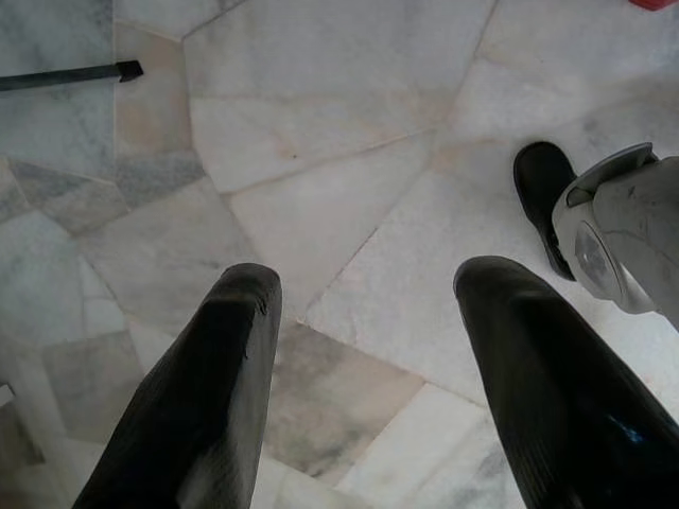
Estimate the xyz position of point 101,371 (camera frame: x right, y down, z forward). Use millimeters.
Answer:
(-505, 245, 898)

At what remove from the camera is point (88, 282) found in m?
0.834

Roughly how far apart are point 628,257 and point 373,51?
456mm

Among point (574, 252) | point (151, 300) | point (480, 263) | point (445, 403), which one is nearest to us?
point (480, 263)

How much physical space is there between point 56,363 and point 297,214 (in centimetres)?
66.7

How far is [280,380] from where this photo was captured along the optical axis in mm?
779

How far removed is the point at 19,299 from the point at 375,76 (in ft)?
2.788

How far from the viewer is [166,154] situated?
69.9 cm

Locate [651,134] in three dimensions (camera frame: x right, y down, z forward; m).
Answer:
(0.396, -0.155, 0.554)

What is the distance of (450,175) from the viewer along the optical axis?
0.616 meters

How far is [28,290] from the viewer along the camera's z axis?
884mm

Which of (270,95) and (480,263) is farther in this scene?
(270,95)

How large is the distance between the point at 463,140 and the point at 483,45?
0.122 meters

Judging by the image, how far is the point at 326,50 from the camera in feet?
1.966

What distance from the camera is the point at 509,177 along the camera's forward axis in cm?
60.2

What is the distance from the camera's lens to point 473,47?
0.564 meters

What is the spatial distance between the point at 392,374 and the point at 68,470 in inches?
33.67

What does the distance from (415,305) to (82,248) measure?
62.5cm

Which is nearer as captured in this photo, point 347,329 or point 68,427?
point 347,329

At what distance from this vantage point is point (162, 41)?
64.4 cm

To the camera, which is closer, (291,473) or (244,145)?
(244,145)

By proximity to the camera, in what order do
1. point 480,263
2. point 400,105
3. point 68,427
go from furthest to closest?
point 68,427, point 400,105, point 480,263

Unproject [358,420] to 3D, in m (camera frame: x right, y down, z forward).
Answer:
(0.026, 0.295, 0.766)
